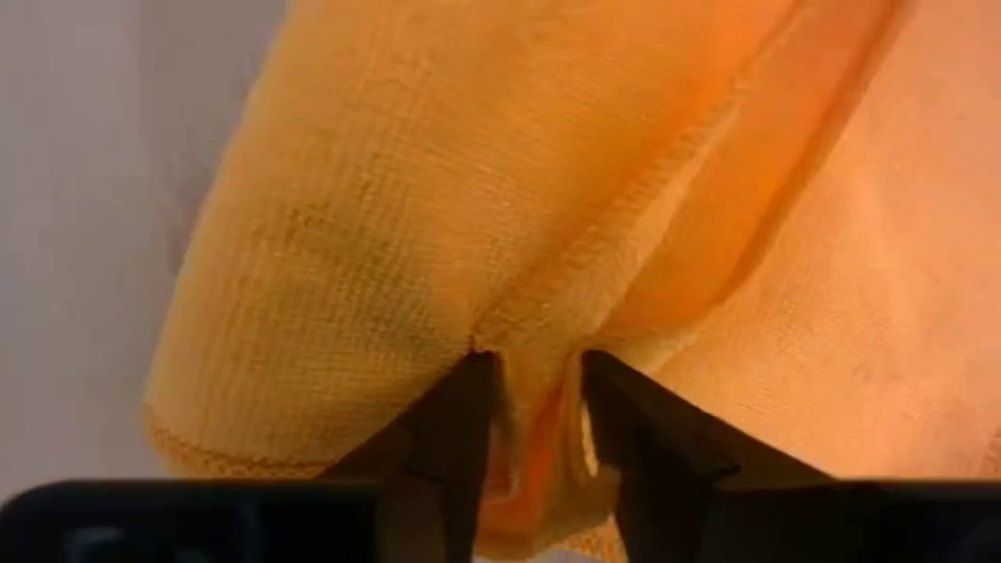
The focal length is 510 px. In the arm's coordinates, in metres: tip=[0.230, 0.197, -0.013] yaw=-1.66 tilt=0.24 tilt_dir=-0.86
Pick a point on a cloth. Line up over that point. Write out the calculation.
Cloth: pixel (532, 368)
Where the gripper would land: (543, 366)
Error right in the image ≈ -0.002 m
Error up in the image ≈ -0.001 m
Image right, in the arm's axes = (cos(yaw), sin(yaw)) = (cos(-1.66), sin(-1.66)) = (-0.089, -0.996)
Image up, in the arm's axes = (-sin(yaw), cos(yaw)) = (0.996, -0.089)
Move = error right × image right + error up × image up = -0.002 × (-0.089, -0.996) + (-0.001) × (0.996, -0.089) = (-0.001, 0.002) m
Target = tip + move = (0.230, 0.197) + (-0.001, 0.002) = (0.229, 0.199) m
Distance to move = √((-0.001)² + 0.002²) = 0.002 m
Lined up to begin with (within 0.02 m)? 0.002 < 0.02, so yes
